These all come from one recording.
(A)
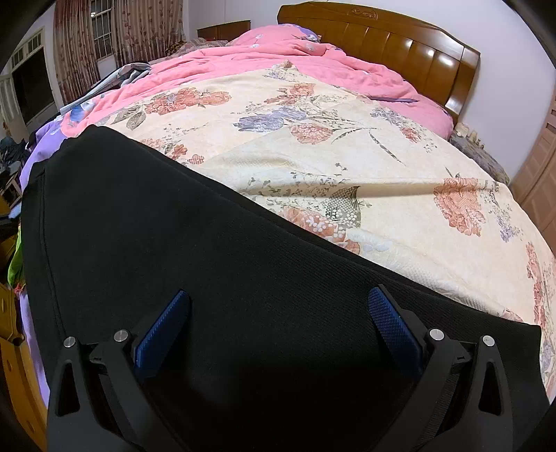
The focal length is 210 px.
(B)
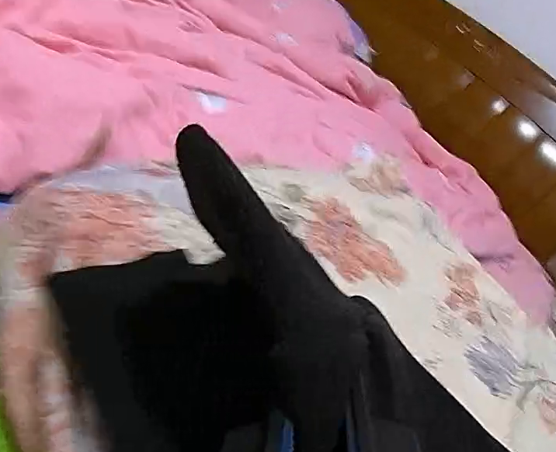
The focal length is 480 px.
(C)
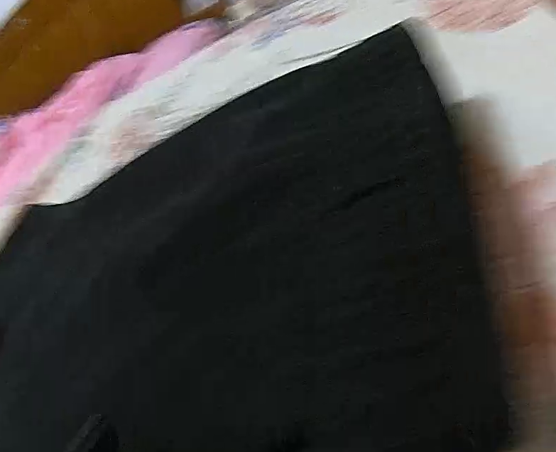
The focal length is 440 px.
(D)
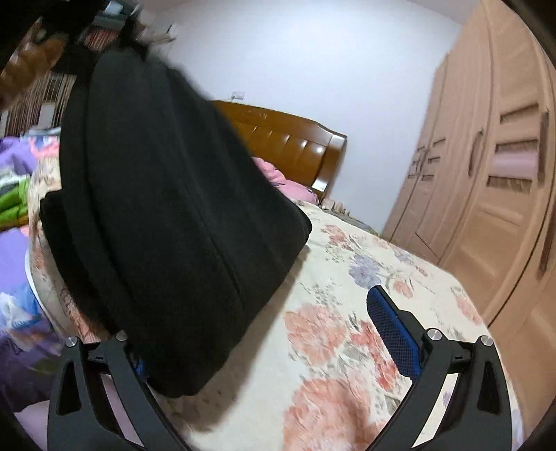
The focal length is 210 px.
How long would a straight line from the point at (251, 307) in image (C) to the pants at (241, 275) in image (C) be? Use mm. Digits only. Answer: 14
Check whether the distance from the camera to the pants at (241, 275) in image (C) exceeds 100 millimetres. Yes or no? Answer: yes
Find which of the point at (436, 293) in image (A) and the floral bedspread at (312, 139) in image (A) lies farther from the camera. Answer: floral bedspread at (312, 139) in image (A)
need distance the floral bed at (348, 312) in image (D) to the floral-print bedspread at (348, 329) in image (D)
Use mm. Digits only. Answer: 29
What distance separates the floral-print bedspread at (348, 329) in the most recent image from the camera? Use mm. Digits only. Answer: 196
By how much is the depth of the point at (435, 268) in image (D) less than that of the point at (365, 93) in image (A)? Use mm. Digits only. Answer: 167
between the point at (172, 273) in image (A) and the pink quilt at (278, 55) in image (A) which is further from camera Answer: pink quilt at (278, 55) in image (A)
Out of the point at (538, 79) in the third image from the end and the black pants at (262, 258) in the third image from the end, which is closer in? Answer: black pants at (262, 258) in the third image from the end
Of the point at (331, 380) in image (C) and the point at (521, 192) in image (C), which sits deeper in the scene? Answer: point at (521, 192) in image (C)
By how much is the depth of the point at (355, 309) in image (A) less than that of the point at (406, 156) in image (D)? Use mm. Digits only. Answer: 1457
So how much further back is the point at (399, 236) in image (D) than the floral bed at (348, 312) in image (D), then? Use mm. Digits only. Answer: 1052
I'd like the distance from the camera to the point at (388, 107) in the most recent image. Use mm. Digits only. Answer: 1506
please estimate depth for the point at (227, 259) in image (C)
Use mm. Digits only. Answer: 157
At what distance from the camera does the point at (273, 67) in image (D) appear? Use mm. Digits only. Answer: 1747
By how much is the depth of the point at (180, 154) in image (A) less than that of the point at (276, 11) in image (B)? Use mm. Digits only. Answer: 1210
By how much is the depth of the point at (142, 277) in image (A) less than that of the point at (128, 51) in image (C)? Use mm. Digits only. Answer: 1536
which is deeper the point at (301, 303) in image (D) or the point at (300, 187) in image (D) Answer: point at (300, 187) in image (D)
